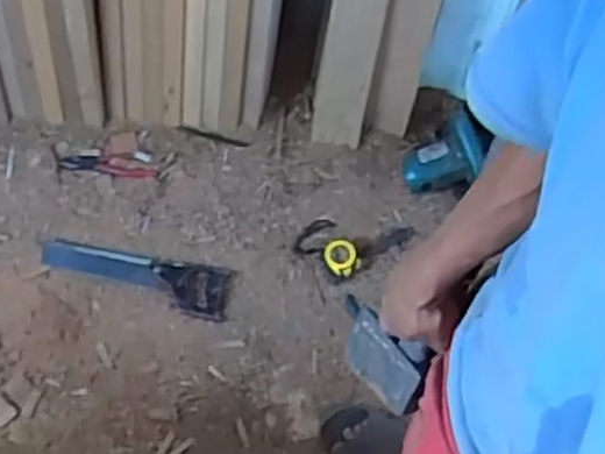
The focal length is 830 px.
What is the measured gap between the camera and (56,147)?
5.222 feet

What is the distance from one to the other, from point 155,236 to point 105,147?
0.21m

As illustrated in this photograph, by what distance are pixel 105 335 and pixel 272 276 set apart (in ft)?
1.04

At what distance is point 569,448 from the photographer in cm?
42.6

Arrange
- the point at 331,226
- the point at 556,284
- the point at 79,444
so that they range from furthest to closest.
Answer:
the point at 331,226, the point at 79,444, the point at 556,284

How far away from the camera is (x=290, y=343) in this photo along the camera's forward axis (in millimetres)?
1468

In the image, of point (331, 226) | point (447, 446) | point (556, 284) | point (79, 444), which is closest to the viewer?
point (556, 284)

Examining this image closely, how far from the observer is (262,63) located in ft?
5.26

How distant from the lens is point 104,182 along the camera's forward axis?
155.7 centimetres

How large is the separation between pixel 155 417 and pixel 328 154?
1.904ft

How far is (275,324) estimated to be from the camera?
57.98 inches

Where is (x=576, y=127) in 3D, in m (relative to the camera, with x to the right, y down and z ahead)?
(0.120, -0.044, 0.370)

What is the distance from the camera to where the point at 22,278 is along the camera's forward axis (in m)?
1.47

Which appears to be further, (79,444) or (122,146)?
(122,146)

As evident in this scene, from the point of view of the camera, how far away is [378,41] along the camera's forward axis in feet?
4.90

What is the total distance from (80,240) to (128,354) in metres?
0.23

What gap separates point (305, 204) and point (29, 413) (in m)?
0.62

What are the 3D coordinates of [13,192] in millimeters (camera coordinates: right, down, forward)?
(-539, -64, 1529)

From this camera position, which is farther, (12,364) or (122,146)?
(122,146)

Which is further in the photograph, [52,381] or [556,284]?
[52,381]

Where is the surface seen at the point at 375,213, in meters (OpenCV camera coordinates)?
(0.136, -0.025, 1.570)

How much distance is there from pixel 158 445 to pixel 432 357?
2.376 feet

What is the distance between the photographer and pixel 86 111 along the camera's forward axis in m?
1.58
